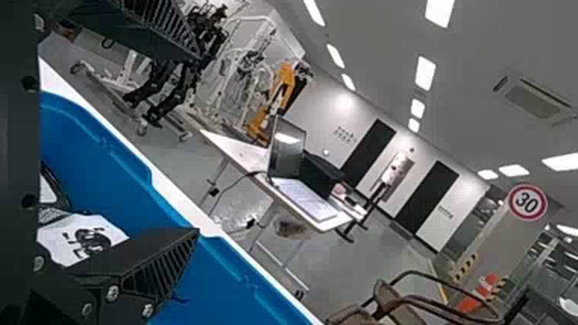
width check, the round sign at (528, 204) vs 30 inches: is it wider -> no
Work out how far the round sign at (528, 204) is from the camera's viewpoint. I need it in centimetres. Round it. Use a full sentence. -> From the viewpoint of this photo, the round sign at (528, 204) is 420 centimetres away.
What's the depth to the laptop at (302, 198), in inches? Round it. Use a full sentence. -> In camera coordinates, the laptop at (302, 198) has a depth of 49 inches.
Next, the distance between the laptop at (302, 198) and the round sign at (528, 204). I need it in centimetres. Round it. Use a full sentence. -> The laptop at (302, 198) and the round sign at (528, 204) are 410 centimetres apart.
